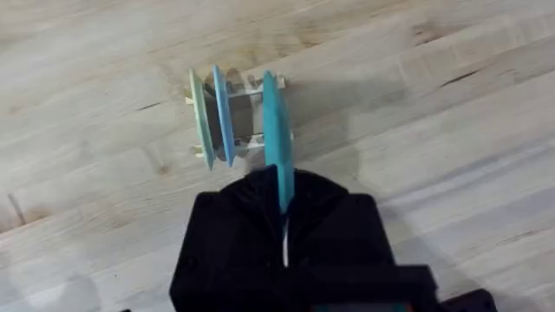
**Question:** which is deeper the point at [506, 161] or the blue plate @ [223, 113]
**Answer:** The point at [506, 161].

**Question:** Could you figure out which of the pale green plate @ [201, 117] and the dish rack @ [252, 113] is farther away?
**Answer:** The dish rack.

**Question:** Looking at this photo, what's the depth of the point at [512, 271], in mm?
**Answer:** 427 mm.

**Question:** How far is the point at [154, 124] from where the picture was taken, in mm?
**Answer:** 415 mm.

